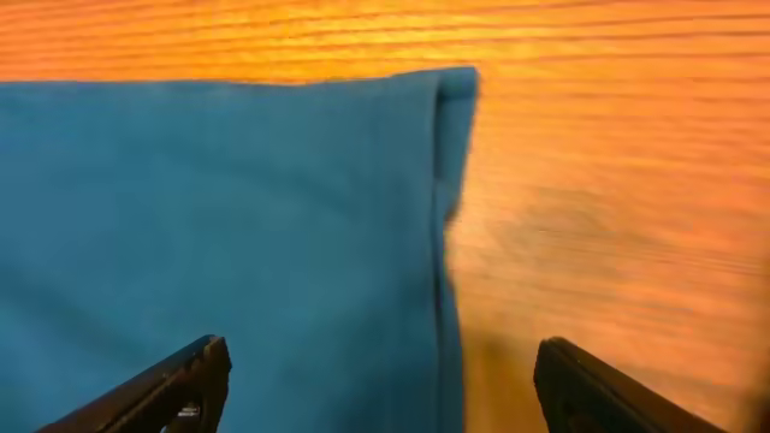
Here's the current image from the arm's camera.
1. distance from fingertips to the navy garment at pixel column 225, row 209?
Something like 5.2 in.
